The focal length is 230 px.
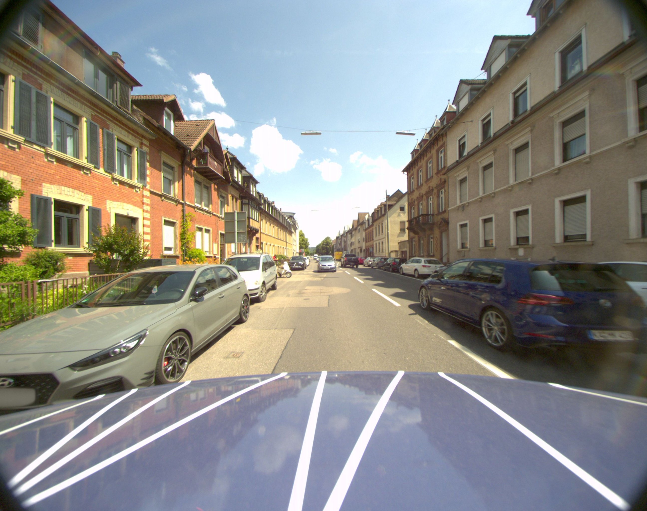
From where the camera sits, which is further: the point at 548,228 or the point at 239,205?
the point at 239,205

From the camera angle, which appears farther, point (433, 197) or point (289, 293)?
point (433, 197)

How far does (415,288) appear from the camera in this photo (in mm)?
11208

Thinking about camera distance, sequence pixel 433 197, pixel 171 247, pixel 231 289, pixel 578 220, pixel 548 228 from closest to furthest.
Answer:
pixel 231 289, pixel 578 220, pixel 548 228, pixel 171 247, pixel 433 197

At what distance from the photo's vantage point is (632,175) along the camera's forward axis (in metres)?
7.38

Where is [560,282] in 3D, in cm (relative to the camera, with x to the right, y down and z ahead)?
(287, 29, 276)

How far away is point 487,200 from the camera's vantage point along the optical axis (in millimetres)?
13957

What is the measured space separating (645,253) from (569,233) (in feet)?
8.31

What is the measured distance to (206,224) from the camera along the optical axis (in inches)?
656

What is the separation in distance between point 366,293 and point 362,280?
4767mm

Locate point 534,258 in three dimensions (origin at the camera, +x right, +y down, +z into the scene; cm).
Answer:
(1010, 4, 1093)

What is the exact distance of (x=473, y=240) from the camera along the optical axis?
1535 cm

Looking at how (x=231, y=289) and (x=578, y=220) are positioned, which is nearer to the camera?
(x=231, y=289)

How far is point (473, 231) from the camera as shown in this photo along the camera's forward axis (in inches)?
604

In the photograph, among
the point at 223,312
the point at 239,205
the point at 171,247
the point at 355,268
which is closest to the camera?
the point at 223,312

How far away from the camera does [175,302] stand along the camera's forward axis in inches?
142

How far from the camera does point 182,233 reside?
45.8 ft

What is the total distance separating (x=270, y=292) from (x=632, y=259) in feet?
42.9

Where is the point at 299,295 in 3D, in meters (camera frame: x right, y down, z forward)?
(-1.05, 1.59, 9.55)

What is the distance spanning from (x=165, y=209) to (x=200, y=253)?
10.8 feet

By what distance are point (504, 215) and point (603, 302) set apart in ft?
42.3

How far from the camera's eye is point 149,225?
11520 millimetres

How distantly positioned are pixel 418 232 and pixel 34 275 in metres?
25.6
